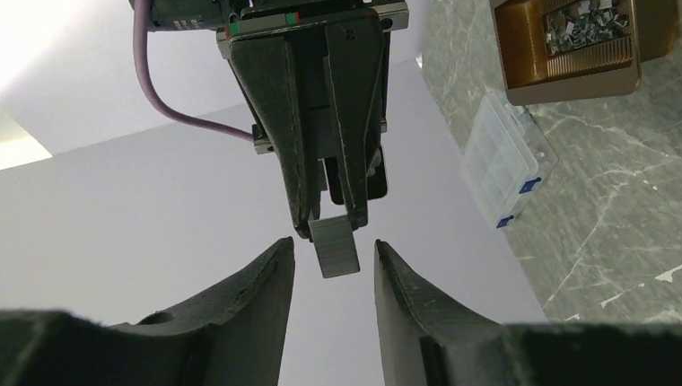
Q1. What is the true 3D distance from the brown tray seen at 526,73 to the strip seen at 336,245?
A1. Approx. 17.6 inches.

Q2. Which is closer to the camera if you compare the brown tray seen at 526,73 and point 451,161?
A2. The brown tray seen at 526,73.

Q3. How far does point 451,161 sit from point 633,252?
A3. Approx. 16.6 inches.

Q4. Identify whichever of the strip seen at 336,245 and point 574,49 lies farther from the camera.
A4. Point 574,49.

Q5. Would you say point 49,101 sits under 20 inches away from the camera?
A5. No.

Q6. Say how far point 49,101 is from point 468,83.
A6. Approx. 32.3 inches.

